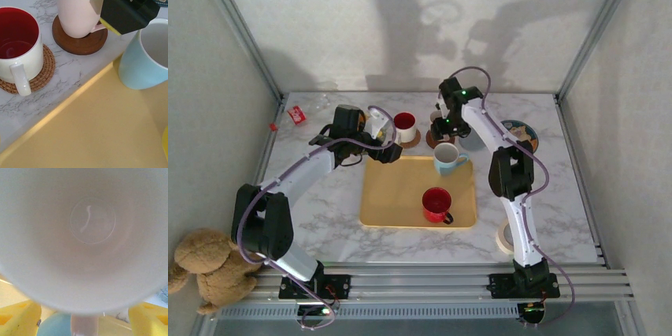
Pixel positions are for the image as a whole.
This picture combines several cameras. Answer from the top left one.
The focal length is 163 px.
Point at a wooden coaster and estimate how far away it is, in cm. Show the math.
Location: (79, 44)
Edges: (52, 31), (103, 45)
Apparent size = sqrt((103 - 52)^2 + (45 - 31)^2) = 53 px
Physical size: about 10.1 cm
Distance = focal length * physical size / apparent size = 163 * 10.1 / 53 = 31.1 cm
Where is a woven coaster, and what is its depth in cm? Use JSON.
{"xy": [45, 69], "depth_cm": 28.0}
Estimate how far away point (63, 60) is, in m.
0.298
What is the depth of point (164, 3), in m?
0.395
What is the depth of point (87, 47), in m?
0.306
